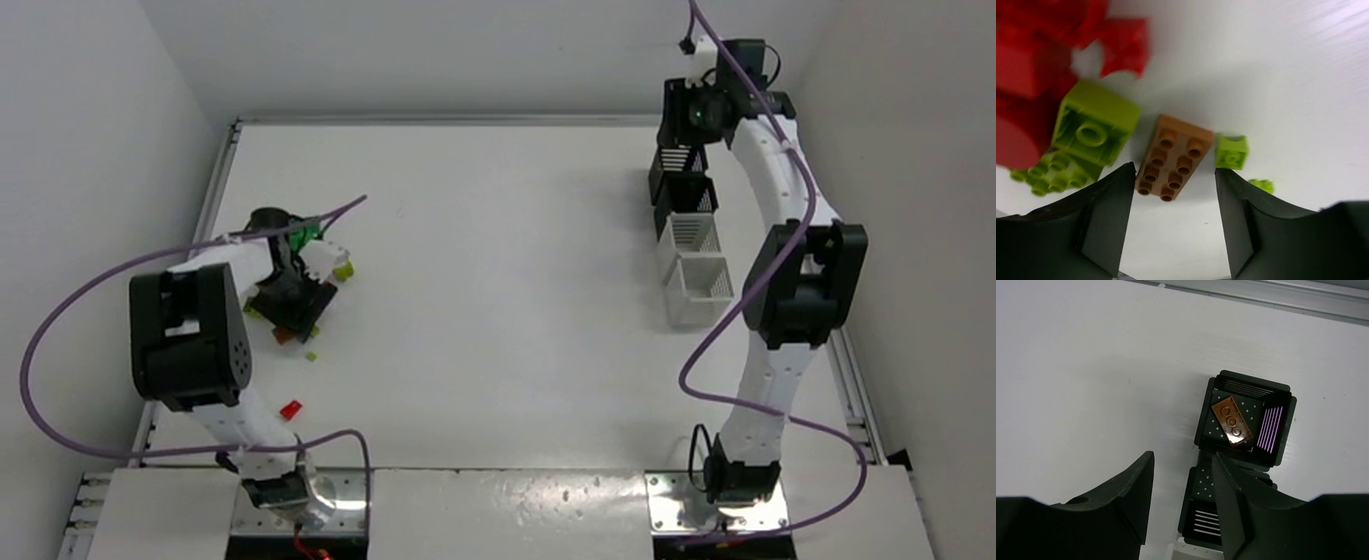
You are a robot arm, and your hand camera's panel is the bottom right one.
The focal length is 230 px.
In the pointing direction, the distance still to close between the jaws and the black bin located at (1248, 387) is 106 mm.
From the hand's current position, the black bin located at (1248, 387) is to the right.
